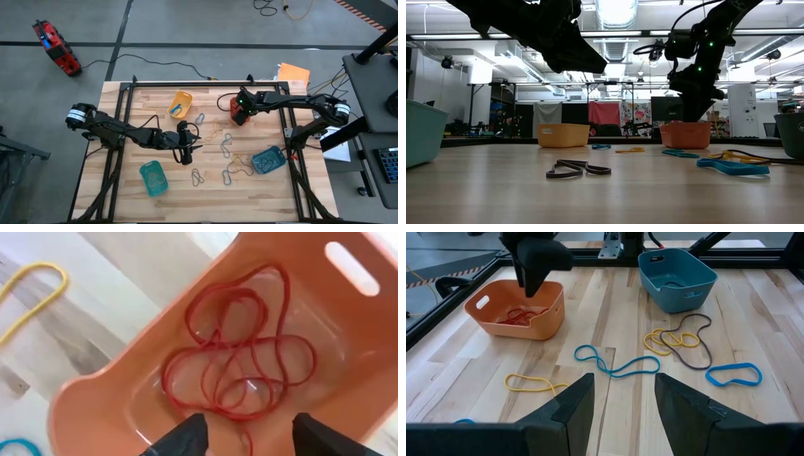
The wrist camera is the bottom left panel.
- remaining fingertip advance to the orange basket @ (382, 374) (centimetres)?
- 3 cm in the pointing direction.
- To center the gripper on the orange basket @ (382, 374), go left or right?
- From what I can see, right.
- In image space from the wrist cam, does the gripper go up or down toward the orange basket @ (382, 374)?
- Should be up.
